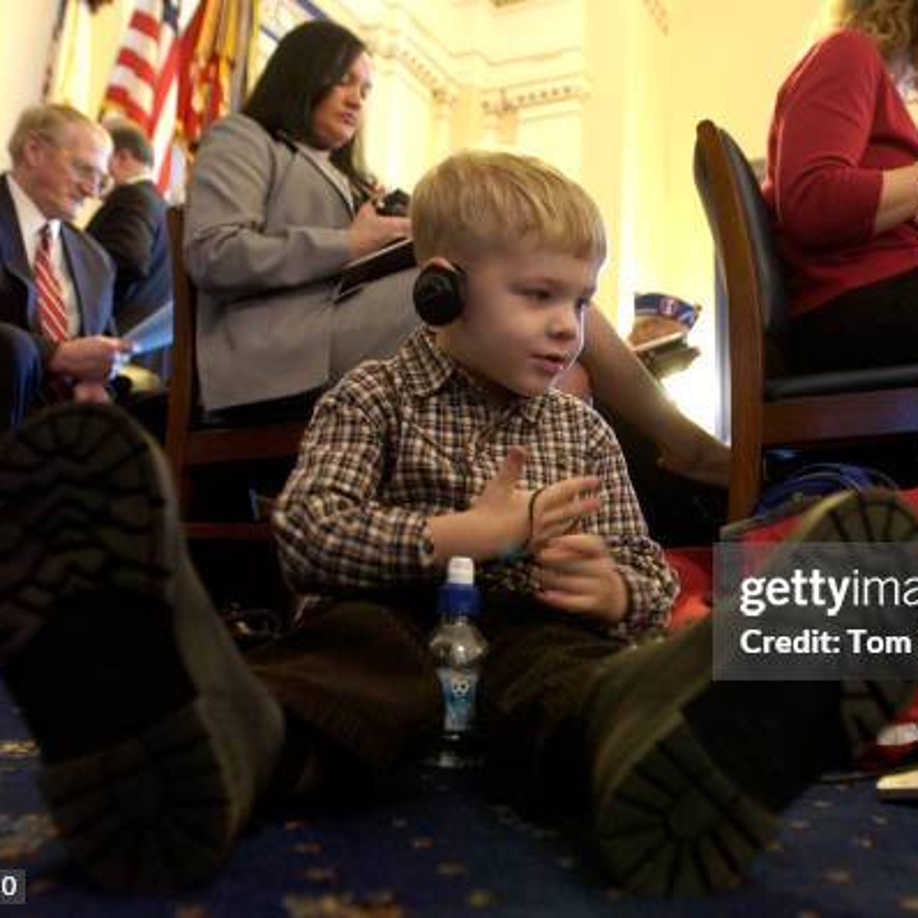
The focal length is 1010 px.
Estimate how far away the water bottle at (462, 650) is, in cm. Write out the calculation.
Endpoints: (458, 557), (458, 769)
Physical size ~ 16.5 cm
Size in pixels = 769 - 557 = 212 px
Depth = focal length * physical size / size in pixels = 1010 * 16.5 / 212 = 78.6 cm
